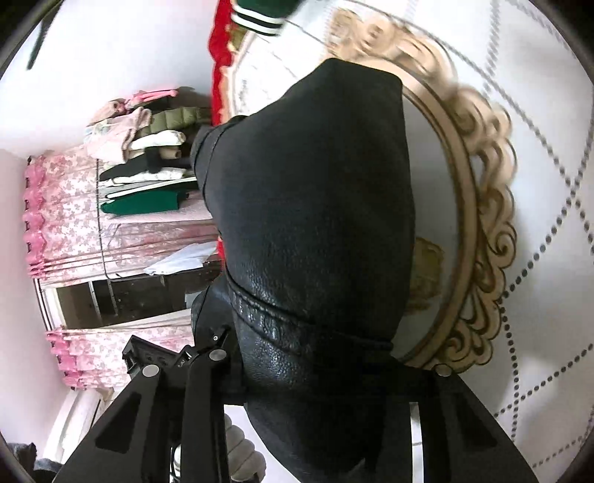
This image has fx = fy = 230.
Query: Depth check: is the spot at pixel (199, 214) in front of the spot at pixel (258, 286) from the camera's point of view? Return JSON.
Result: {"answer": false}
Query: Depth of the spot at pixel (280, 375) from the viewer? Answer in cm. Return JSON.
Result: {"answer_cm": 7.7}
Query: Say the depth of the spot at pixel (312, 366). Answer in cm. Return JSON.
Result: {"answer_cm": 7.5}
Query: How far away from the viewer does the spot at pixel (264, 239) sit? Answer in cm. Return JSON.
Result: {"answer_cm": 8.1}
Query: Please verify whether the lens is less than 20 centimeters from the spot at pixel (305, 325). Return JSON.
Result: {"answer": true}
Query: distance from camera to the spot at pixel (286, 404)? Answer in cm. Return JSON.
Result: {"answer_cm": 7.6}
